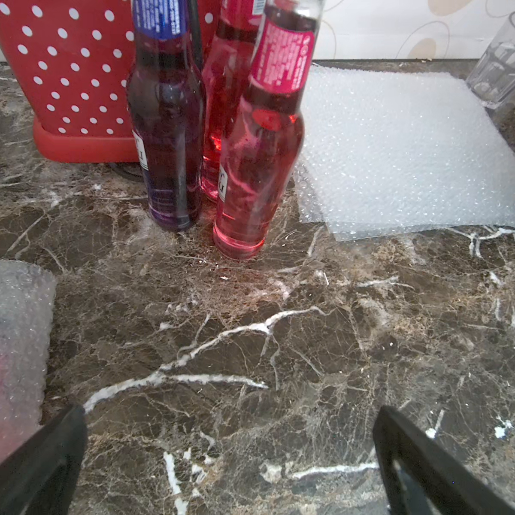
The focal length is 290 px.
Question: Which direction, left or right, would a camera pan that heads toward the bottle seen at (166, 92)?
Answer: left

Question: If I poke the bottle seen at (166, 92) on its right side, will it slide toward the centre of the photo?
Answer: no

